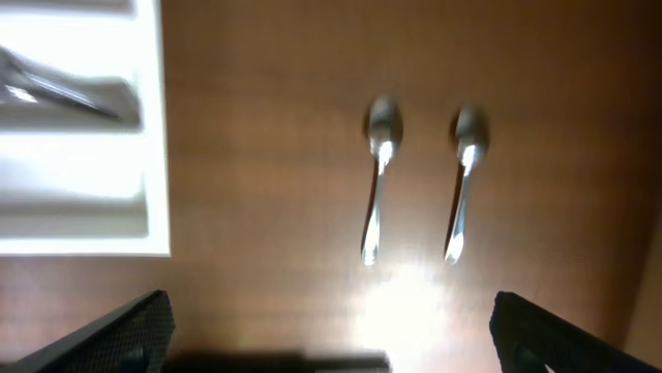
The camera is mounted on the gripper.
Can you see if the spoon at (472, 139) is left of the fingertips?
No.
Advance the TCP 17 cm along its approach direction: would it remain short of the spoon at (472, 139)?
Yes.
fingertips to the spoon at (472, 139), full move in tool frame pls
16.7 cm to the right, 4.3 cm down, 30.9 cm forward.
